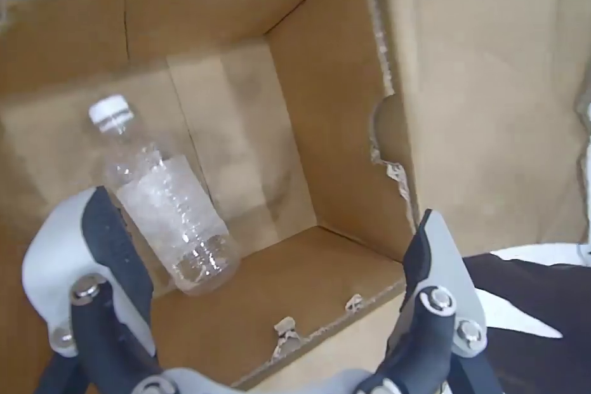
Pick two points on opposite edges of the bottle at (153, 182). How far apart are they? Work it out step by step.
True size ≈ 18.9 cm
Edges: (97, 102), (223, 282)
Apparent size = √((223 − 97)² + (282 − 102)²) = 220 px
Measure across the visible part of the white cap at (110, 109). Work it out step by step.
True size ≈ 3.1 cm
Edges: (89, 116), (128, 104)
Apparent size = √((128 − 89)² + (116 − 104)²) = 41 px
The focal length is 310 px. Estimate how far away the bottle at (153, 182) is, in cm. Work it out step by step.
Depth = focal length × true size ÷ apparent size = 310 × 18.9 ÷ 220 = 26.6 cm
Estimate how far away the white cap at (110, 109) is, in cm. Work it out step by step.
Depth = focal length × true size ÷ apparent size = 310 × 3.1 ÷ 41 = 23.4 cm
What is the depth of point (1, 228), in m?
0.236
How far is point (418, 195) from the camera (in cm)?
23.0
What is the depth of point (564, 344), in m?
0.650
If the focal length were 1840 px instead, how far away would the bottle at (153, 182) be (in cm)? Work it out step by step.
Depth = focal length × true size ÷ apparent size = 1840 × 18.9 ÷ 220 = 158.1 cm
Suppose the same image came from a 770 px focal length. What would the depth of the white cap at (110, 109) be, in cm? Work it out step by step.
Depth = focal length × true size ÷ apparent size = 770 × 3.1 ÷ 41 = 58.2 cm
